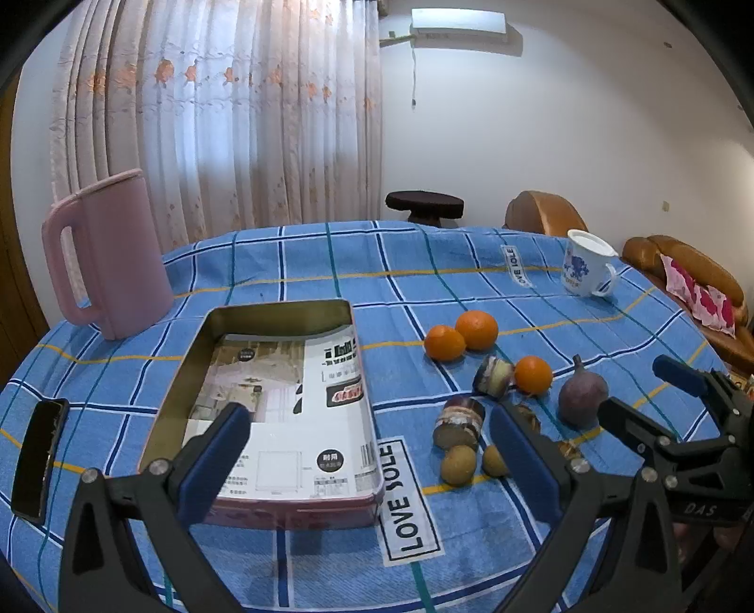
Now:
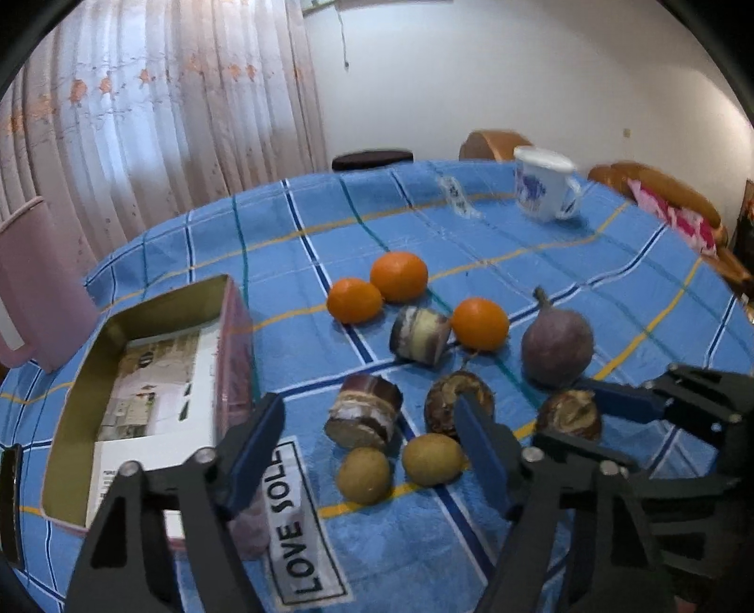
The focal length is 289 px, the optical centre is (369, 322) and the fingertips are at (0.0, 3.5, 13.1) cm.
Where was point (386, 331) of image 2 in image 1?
[466, 370]
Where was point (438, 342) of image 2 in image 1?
[508, 383]
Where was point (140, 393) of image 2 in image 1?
[243, 384]
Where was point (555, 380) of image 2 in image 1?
[579, 421]
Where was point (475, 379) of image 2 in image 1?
[530, 411]
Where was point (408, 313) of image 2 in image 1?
[491, 360]
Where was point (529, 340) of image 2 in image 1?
[566, 391]
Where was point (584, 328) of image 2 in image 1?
[604, 387]
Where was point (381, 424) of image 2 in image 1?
[476, 430]
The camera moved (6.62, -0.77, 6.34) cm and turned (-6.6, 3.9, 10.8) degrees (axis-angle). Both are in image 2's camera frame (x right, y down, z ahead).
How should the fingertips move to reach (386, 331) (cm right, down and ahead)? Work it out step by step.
In image 1: (466, 370)
Lens distortion: too large to triangulate
Depth ≈ 21.0 cm
Right of the camera = (x - centre x) × depth / focal length = (386 - 369) × 21.0 / 289 = 1.2 cm
Down from the camera = (y - centre y) × depth / focal length = (331 - 322) × 21.0 / 289 = 0.7 cm
From the fingertips = (right, down, depth) - fingertips = (1.2, 0.7, 21.0) - (0.0, 3.5, 13.1) = (1.2, -2.8, 7.9) cm
Would the fingertips close on that exact spot? no
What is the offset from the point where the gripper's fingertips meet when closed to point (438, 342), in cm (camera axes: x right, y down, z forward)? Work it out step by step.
In image 1: (508, 383)
Lens distortion: too large to triangulate
Depth ≈ 16.8 cm
Right of the camera ≈ 4.2 cm
Down from the camera ≈ 1.2 cm
From the fingertips = (right, down, depth) - fingertips = (4.2, 1.2, 16.8) - (0.0, 3.5, 13.1) = (4.2, -2.3, 3.7) cm
Would the fingertips close on that exact spot? no
